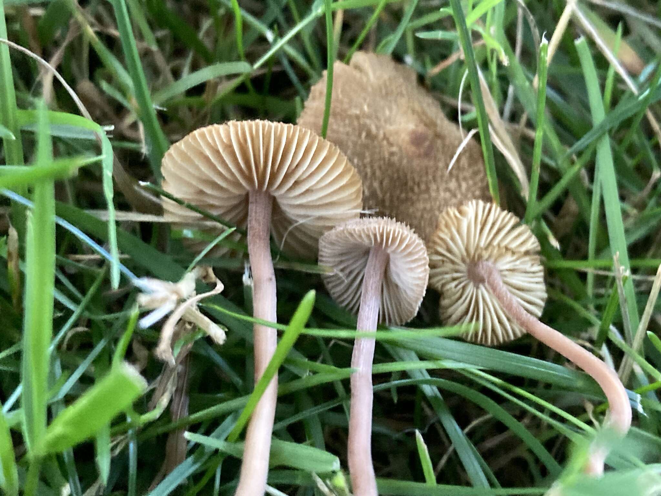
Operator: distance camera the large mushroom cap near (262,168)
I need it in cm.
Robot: ~10.8 cm.
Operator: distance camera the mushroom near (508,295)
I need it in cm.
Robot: ~11.5 cm.
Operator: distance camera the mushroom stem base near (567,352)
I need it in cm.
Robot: ~10.9 cm.
